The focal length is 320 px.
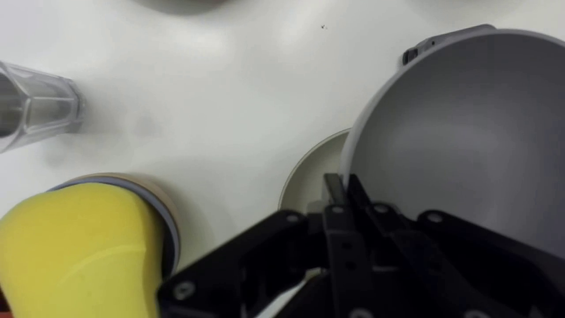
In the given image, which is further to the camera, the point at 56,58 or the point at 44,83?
the point at 56,58

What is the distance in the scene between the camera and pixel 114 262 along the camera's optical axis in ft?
0.90

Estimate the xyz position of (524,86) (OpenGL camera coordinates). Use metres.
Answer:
(0.150, 0.045, -0.202)

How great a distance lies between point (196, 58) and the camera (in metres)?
0.38

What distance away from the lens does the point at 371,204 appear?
0.13 metres

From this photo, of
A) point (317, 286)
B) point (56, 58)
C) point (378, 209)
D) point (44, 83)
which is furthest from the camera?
point (56, 58)

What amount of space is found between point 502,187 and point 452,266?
0.18m

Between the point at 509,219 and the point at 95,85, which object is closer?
the point at 509,219

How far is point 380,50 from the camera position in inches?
15.47

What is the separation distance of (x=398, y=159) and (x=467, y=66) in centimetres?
6.9

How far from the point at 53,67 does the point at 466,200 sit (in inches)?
17.18

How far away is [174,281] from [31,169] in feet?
1.31

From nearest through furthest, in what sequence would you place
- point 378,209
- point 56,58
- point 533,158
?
point 378,209 < point 533,158 < point 56,58

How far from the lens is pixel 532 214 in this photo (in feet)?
0.74

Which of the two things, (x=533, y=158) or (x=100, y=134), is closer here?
(x=533, y=158)

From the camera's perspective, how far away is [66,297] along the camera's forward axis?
0.27 meters

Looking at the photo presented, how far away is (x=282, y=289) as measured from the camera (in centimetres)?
11.7

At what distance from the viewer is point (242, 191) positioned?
411mm

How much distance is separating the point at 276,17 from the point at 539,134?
28.3cm

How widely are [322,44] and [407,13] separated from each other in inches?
4.30

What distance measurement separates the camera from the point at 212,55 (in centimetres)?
37.9

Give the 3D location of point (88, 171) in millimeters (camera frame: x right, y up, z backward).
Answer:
(-234, -14, -390)

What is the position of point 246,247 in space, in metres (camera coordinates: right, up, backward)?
(-0.012, -0.028, -0.102)
